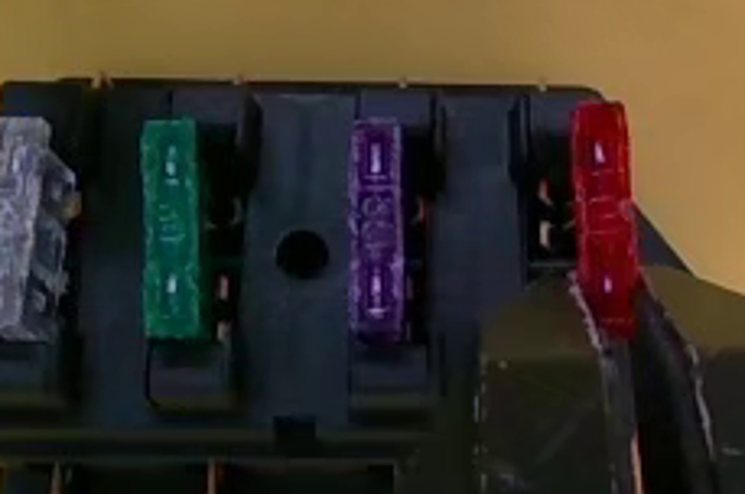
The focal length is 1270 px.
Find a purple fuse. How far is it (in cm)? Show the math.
Location: (379, 141)
Edge pixels: (377, 121), (377, 342)
Size in pixels = 342 - 121 = 221 px
Real size ≈ 2.3 cm
Distance = focal length × real size / size in pixels = 1270 × 2.3 / 221 = 13.2 cm
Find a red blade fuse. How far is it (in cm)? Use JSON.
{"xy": [609, 245], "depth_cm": 10.9}
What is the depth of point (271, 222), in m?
0.13
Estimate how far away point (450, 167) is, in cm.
13.5
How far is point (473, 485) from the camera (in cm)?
7.0
